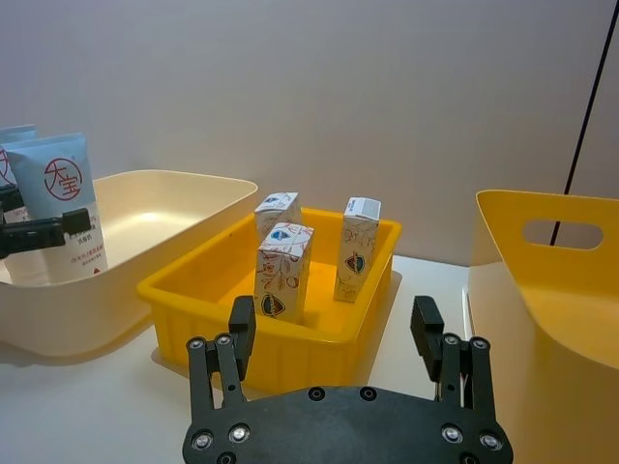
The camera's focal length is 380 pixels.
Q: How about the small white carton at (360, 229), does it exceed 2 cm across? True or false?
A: True.
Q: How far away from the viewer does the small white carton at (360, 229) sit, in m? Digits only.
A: 0.371
